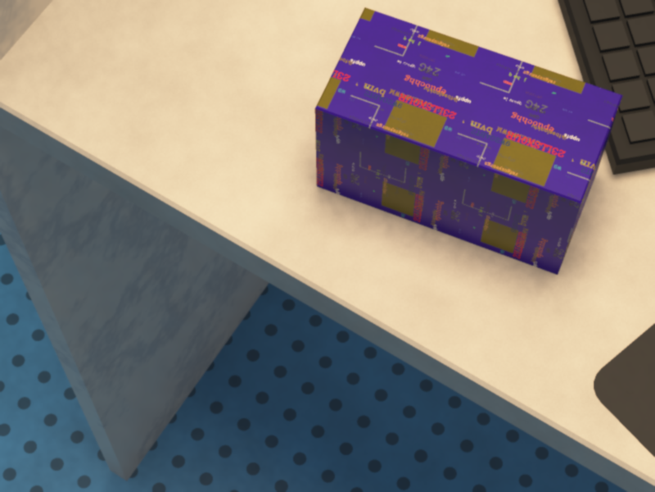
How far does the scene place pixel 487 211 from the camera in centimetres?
69.8

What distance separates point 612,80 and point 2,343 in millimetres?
859

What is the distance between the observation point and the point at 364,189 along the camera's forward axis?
0.730 meters

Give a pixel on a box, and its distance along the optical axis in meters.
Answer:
(461, 138), 0.672 meters

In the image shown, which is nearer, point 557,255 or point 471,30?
point 557,255

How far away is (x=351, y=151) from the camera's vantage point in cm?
70.1

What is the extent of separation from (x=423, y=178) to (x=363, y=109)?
46 mm

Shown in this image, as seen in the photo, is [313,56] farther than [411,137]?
Yes

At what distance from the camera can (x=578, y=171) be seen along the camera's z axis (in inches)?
26.13

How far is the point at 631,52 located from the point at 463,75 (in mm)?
126

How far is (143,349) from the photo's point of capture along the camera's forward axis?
123.7cm

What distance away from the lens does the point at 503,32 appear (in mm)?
792

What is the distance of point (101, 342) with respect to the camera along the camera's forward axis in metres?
1.139

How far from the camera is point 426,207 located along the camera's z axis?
0.720 m

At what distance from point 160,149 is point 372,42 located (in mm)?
136

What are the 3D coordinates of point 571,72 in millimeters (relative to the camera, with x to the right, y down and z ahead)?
(132, -94, 780)

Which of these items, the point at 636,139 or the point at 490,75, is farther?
the point at 636,139

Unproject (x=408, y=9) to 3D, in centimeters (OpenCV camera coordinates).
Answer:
(4.5, -13.1, 79.9)
